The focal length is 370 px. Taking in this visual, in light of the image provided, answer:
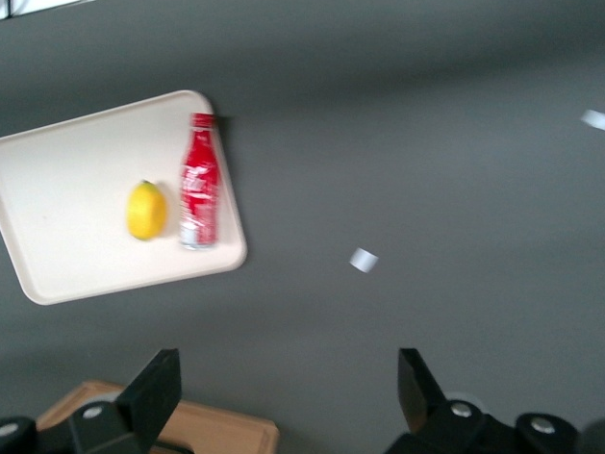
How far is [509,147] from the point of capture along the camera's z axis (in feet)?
1.628

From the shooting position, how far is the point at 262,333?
1.860 feet

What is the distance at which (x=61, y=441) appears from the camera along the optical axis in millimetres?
93

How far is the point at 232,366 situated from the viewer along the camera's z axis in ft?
1.902

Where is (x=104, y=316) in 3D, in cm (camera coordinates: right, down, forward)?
(-31.4, 14.3, 58.7)

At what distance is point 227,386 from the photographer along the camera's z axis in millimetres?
586

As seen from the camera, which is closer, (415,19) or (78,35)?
(415,19)

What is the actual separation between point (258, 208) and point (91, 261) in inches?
10.92

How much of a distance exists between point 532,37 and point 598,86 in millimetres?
109

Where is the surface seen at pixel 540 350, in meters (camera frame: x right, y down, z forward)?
(0.351, 0.183, 0.536)

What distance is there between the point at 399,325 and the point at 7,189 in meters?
0.629

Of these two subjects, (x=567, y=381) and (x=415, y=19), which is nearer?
(x=415, y=19)

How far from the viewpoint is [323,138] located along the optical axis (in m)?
0.516

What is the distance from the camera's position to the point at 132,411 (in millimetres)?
106

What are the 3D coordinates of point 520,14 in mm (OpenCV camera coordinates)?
(281, -273, 470)

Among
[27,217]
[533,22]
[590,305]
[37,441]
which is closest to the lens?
[37,441]

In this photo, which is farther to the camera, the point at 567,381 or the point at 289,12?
the point at 567,381

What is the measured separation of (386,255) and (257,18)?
1.219 ft

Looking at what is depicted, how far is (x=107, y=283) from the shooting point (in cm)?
57.9

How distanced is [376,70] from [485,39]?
0.476 ft

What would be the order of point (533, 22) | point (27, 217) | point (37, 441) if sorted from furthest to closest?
point (27, 217), point (533, 22), point (37, 441)

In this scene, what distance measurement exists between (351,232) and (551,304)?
12.12 inches

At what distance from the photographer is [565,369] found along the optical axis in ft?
1.765
